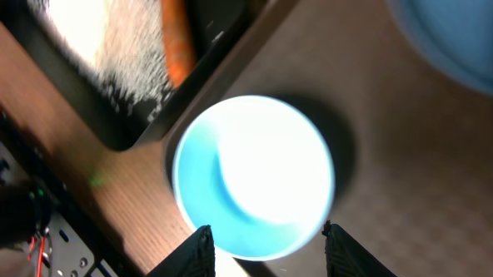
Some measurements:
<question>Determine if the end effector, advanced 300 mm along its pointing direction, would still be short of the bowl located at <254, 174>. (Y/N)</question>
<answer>N</answer>
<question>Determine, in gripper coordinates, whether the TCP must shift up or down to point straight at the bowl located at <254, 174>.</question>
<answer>down</answer>
